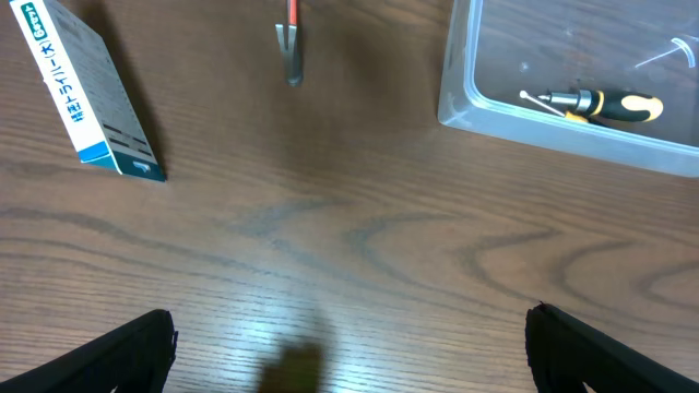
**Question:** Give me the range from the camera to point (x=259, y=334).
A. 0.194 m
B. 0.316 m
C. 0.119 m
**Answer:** B

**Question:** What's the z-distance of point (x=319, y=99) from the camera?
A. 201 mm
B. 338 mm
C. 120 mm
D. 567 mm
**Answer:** B

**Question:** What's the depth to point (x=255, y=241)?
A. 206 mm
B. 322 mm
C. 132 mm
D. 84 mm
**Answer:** B

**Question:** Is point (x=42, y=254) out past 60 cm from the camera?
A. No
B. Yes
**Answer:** A

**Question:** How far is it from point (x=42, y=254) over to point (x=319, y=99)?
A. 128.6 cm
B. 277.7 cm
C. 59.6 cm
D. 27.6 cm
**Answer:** D

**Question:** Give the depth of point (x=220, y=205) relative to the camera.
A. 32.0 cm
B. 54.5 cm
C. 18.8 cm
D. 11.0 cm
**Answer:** A

